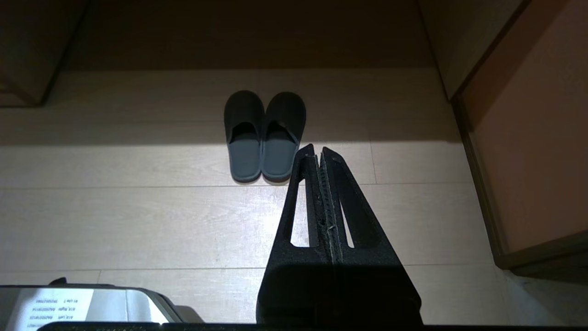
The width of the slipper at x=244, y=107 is 9 cm.
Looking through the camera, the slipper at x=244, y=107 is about 78 cm away.
